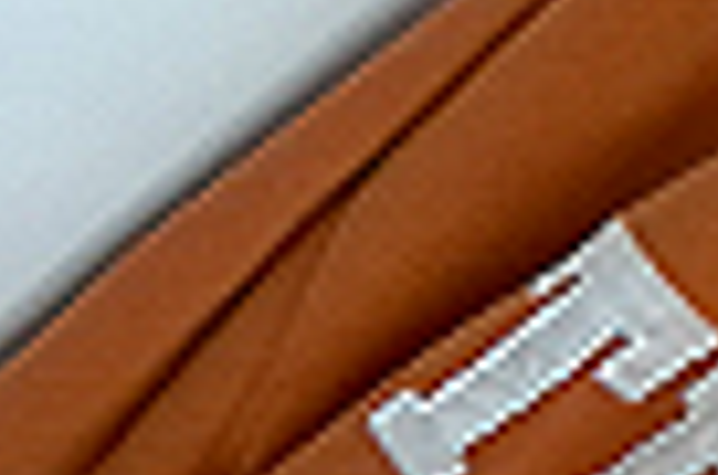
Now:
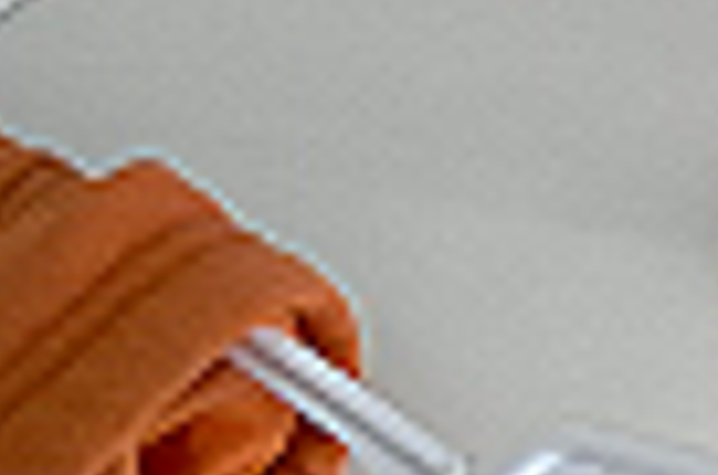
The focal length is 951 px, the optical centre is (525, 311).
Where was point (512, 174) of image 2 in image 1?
out of view
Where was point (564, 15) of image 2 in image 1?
out of view
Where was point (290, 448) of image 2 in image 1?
out of view
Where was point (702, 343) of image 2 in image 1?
out of view
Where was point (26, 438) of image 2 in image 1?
out of view
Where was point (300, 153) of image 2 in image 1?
out of view
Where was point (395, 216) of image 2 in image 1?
out of view
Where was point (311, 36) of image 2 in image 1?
out of view
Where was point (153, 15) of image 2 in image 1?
out of view
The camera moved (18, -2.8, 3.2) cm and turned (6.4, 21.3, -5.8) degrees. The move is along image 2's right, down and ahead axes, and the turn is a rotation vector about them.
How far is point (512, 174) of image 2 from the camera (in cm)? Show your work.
Match in image 1: out of view, so can't triangulate
Depth ~ 28.4 cm
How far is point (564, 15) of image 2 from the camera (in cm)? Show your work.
Match in image 1: out of view, so can't triangulate
Depth ~ 29.5 cm
